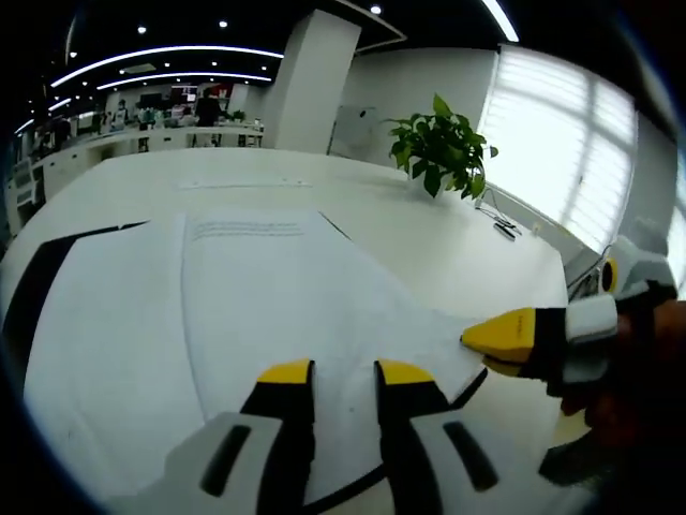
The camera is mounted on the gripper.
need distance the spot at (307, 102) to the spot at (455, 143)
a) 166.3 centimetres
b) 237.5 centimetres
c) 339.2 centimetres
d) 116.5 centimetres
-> b)
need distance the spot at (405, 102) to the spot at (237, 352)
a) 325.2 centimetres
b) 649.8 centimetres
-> a)
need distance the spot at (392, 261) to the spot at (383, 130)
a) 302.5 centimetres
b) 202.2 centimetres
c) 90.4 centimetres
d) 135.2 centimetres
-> a)
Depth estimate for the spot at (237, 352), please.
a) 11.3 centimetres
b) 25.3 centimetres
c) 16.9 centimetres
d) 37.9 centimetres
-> a)
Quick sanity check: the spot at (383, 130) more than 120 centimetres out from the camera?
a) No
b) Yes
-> b)
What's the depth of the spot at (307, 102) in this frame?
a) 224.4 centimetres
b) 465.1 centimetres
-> a)
